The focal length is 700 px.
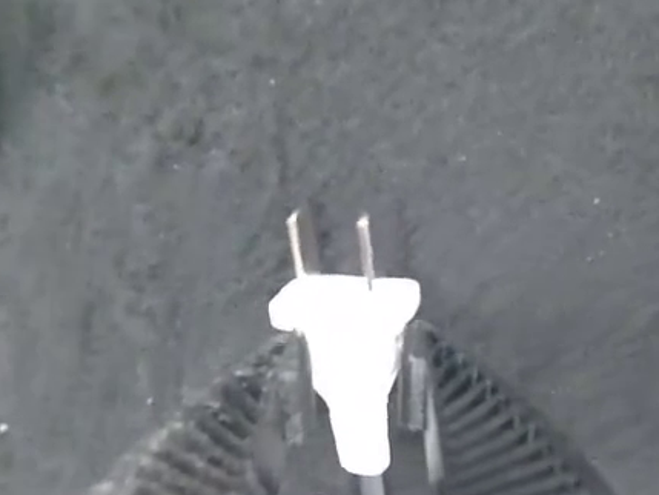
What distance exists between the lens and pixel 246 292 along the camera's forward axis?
4.89 inches

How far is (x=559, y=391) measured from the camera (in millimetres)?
133

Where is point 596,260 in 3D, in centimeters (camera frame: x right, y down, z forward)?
(4.9, 0.2, 12.6)

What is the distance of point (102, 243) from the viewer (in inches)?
4.75

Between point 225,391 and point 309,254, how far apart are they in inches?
1.13

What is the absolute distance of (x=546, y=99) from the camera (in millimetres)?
117

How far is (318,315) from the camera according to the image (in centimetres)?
11.7

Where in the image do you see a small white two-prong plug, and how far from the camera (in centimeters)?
(344, 318), 11.7 centimeters

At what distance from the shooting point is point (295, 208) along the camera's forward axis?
0.395 feet

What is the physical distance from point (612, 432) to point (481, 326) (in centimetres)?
3.7

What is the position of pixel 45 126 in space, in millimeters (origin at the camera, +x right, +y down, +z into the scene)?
(-45, -19, 115)

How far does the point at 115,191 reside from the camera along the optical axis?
118 mm

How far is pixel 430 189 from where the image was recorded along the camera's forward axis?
0.121m

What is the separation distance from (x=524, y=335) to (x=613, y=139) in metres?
0.039
